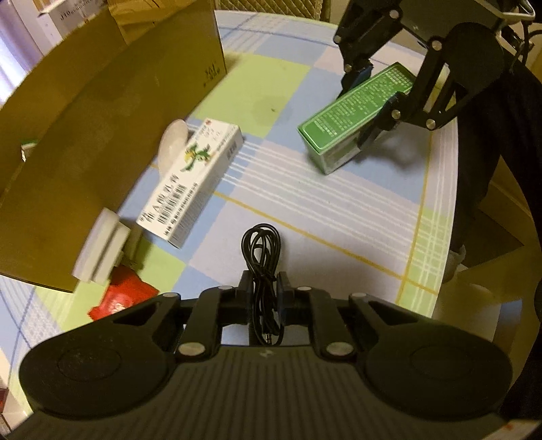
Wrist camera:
> I'm trying to tell which is farther from the camera, the green box at (352, 112) or the point at (173, 142).
The point at (173, 142).
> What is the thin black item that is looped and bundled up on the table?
A coiled black cable
> Distance of the white charger at (102, 247) from camera < 10 cm? (Y/N)
N.
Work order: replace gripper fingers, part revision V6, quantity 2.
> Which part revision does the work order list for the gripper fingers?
The work order lists part revision V6.
> Give an estimate of the distance between the red packet at (119, 301) and the green box at (352, 112). Answer in cm.
Approximately 24.5 cm.
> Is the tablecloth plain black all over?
No, the tablecloth is light-coloured with pastel stripes and patterned areas.
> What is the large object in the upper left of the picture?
A brown cardboard box
